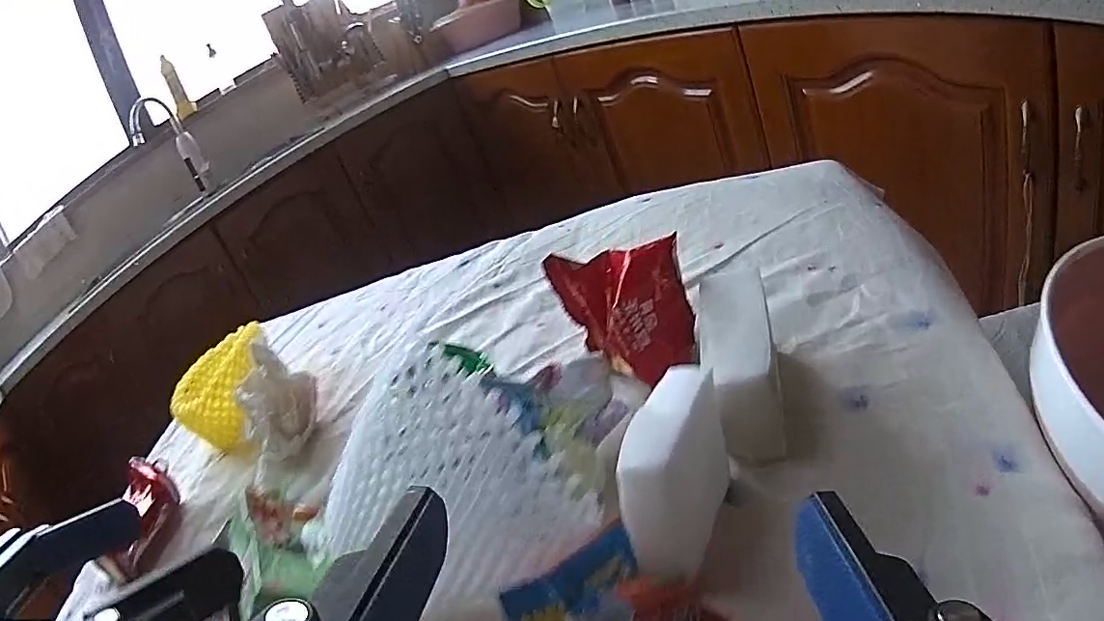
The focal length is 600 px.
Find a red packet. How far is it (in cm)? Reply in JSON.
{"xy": [629, 301], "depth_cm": 28.5}
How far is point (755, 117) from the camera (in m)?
0.862
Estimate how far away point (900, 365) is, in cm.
25.8
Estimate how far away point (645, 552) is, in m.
0.197
